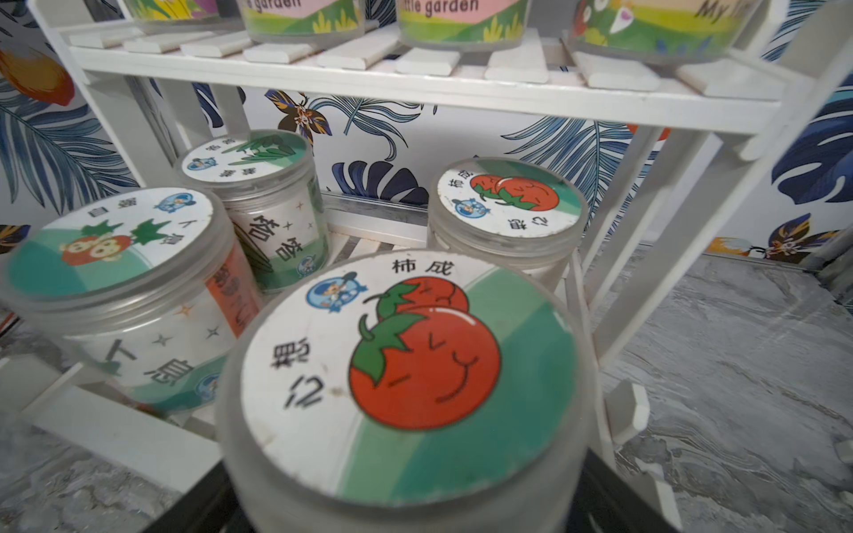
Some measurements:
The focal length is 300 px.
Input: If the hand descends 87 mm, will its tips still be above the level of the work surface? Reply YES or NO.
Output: YES
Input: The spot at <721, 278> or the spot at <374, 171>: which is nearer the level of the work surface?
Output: The spot at <721, 278>
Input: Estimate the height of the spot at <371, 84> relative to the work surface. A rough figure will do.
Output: Approximately 273 mm
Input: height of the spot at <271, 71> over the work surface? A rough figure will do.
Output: Approximately 274 mm
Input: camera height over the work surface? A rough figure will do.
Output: Approximately 304 mm
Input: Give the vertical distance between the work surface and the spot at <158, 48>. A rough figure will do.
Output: Approximately 277 mm
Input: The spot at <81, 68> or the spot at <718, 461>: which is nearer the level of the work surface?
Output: The spot at <718, 461>
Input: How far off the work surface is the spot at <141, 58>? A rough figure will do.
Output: Approximately 273 mm
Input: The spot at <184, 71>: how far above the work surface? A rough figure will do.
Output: Approximately 271 mm
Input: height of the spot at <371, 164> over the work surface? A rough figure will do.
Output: Approximately 45 mm
